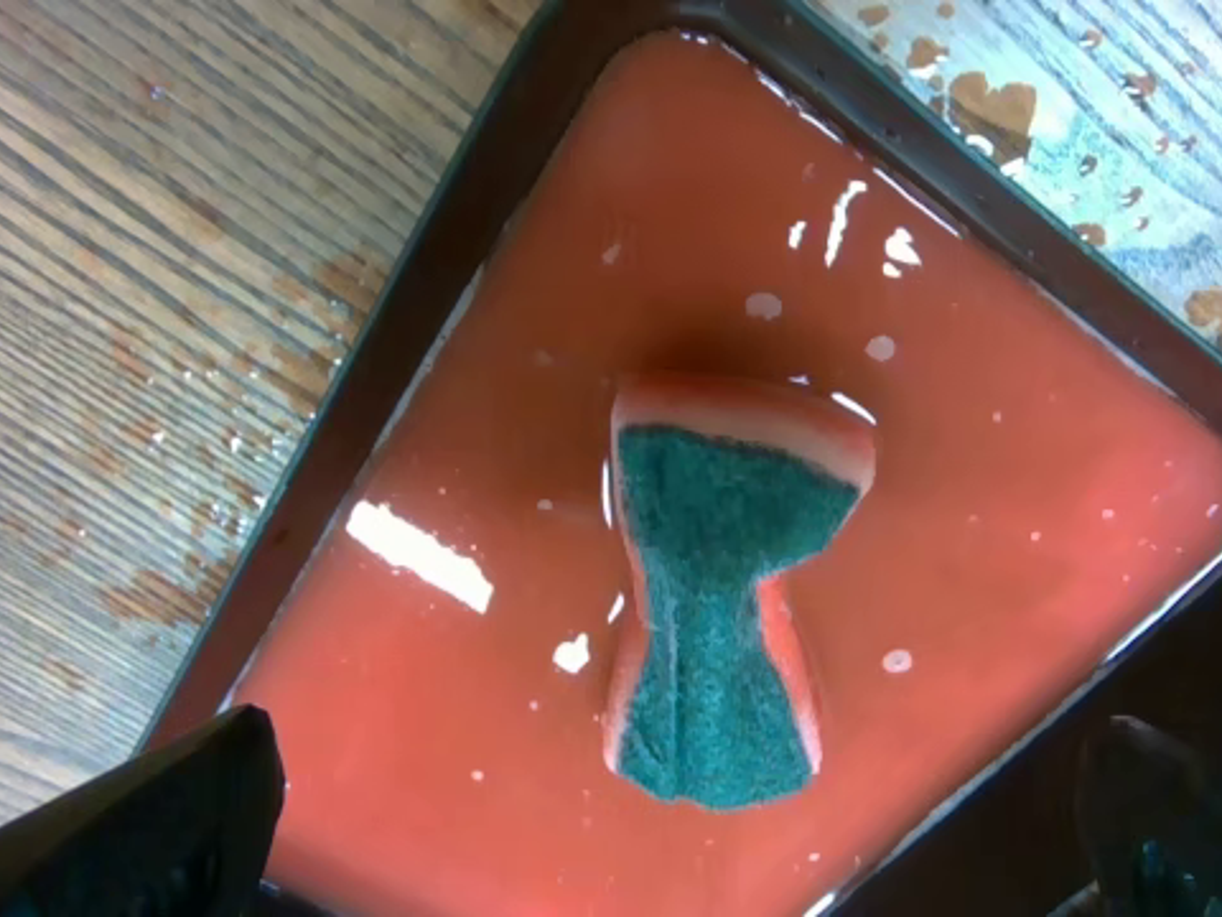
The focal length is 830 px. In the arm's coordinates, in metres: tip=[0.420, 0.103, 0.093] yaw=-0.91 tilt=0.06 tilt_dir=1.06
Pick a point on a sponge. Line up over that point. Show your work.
Sponge: pixel (744, 459)
Where the gripper would land: (686, 501)
Gap right in the image ≈ 0.011 m
Gap up in the image ≈ 0.009 m
Image right, in the arm's axes = (cos(yaw), sin(yaw)) = (cos(-0.91), sin(-0.91)) = (0.614, -0.790)
Image up, in the arm's axes = (-sin(yaw), cos(yaw)) = (0.790, 0.614)
Move = gap right · image right + gap up · image up = 0.011 · (0.614, -0.790) + 0.009 · (0.790, 0.614) = (0.014, -0.003) m
Goal = tip + move = (0.420, 0.103) + (0.014, -0.003) = (0.434, 0.100) m
Distance to move = √(0.014² + (-0.003)²) = 0.014 m
Lined up to begin with (within 0.02 m)? 0.014 < 0.02, so yes
